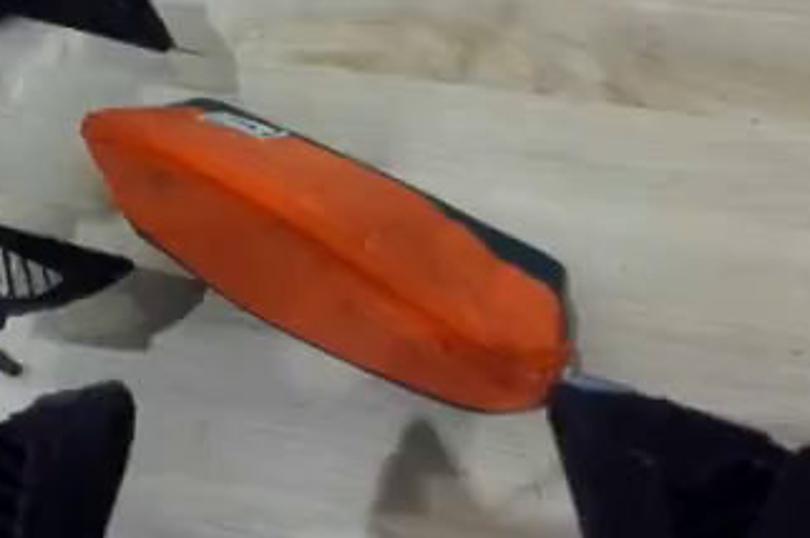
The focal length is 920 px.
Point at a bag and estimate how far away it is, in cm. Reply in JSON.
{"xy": [325, 250], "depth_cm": 35.2}
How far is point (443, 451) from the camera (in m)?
0.422
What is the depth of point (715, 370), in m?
0.400
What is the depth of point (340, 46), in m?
0.456
